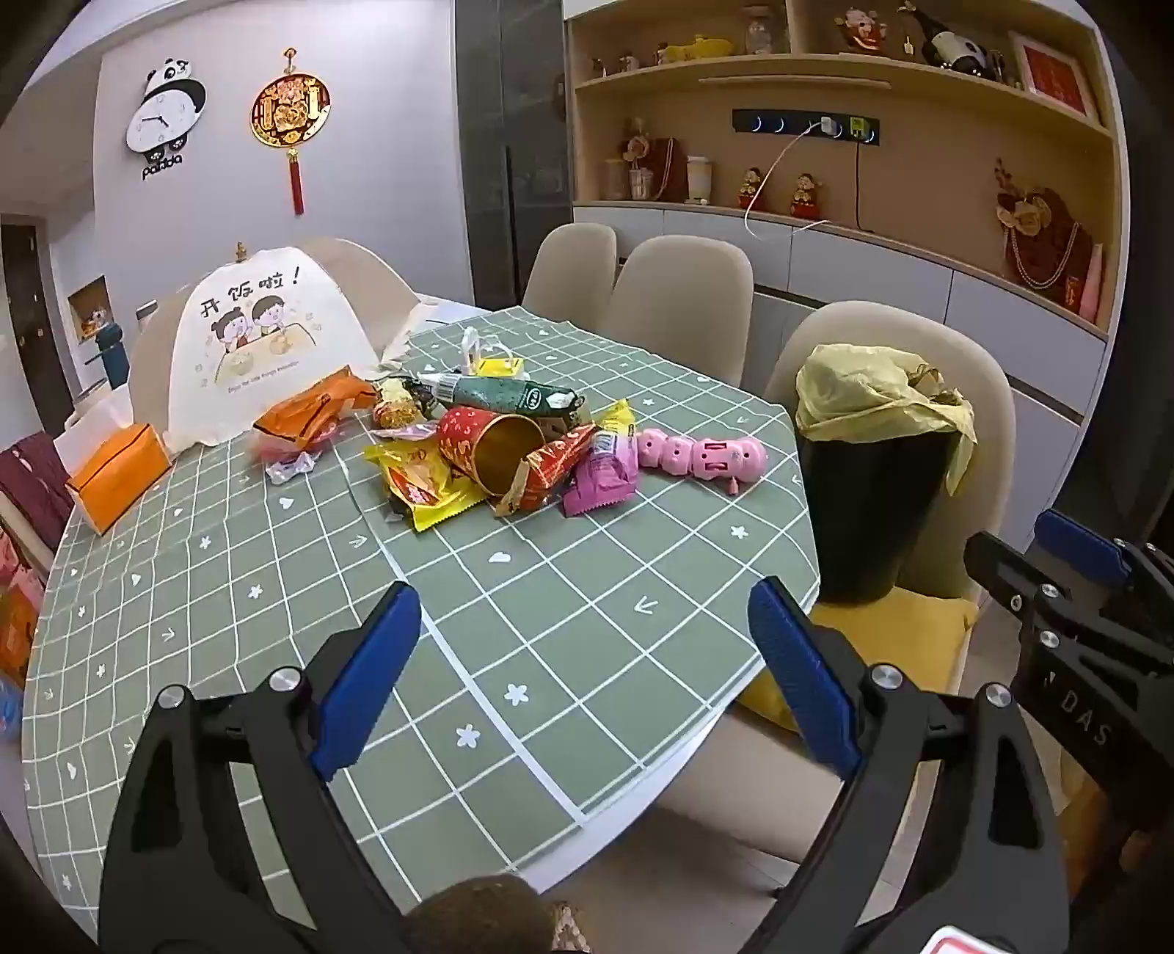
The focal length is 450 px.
For the pink wrapper seen at [605, 475], the width is 0.050 m.
Seen from the camera, the red-and-gold paper cup lies at a depth of 0.342 m.
The yellow wrapper seen at [434, 492] is at a depth of 0.365 m.
